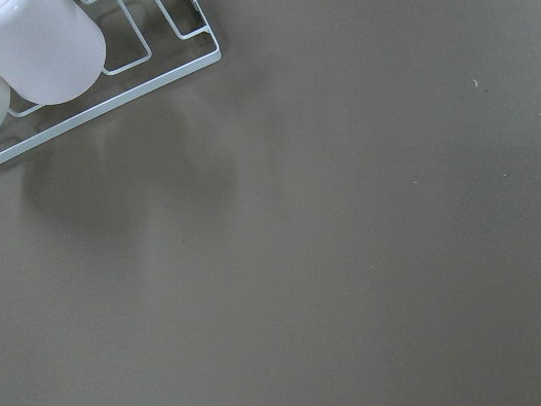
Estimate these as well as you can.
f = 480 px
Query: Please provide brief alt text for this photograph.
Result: White rack on a plain gray surface
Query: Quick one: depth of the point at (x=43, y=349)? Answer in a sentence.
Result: Seen from the camera, the point at (x=43, y=349) lies at a depth of 0.388 meters.
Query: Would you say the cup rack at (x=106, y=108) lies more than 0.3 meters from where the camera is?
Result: yep
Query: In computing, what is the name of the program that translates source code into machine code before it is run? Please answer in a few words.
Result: A compiler
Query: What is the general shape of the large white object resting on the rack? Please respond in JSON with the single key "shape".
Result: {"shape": "rounded cylinder"}
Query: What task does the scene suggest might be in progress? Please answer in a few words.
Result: Possibly handling items on a rack
